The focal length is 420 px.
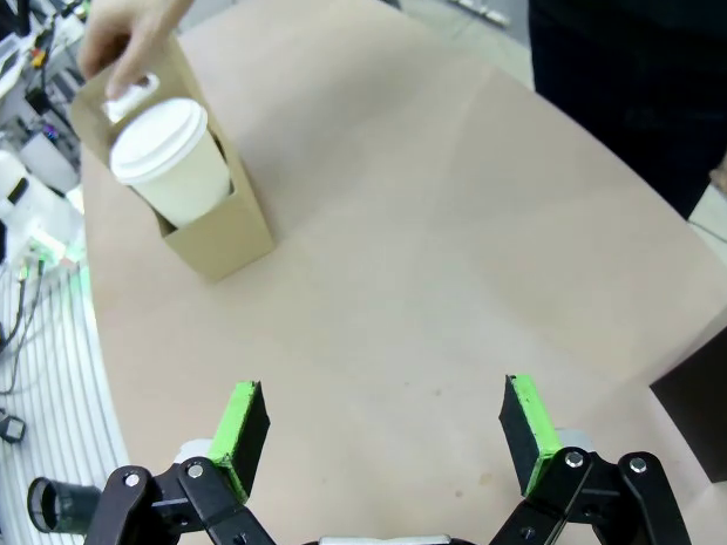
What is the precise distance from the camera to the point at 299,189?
1.551 feet

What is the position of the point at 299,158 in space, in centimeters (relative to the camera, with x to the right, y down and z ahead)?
(-7.6, -13.6, 49.7)

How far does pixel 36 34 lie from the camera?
72.77 inches

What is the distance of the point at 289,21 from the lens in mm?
696

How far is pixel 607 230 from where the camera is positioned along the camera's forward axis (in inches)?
14.43

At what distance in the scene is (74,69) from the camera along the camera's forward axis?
1.605 metres

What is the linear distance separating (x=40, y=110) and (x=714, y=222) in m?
3.035

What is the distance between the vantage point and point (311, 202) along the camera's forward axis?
46.0 centimetres

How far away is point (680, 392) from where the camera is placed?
24.7 centimetres

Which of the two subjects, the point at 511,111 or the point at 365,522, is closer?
the point at 365,522

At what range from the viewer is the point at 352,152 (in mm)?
483

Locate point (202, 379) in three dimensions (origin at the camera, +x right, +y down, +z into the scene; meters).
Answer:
(-0.156, 0.102, 0.385)

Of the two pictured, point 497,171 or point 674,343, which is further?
point 497,171

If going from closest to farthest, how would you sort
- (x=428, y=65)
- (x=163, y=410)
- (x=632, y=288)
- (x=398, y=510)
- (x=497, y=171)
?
(x=398, y=510) < (x=632, y=288) < (x=163, y=410) < (x=497, y=171) < (x=428, y=65)

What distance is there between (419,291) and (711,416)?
26.9 centimetres

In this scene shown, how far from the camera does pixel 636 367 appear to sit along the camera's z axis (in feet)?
0.989

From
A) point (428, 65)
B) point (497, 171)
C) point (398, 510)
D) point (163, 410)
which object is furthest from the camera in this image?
point (428, 65)

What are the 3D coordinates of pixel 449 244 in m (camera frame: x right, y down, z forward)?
(0.081, -0.027, 0.397)

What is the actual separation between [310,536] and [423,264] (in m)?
0.259

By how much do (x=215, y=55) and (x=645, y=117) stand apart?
0.709 meters

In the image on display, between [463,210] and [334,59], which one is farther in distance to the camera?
[334,59]

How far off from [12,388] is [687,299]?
3.467 ft

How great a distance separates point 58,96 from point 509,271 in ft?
8.351
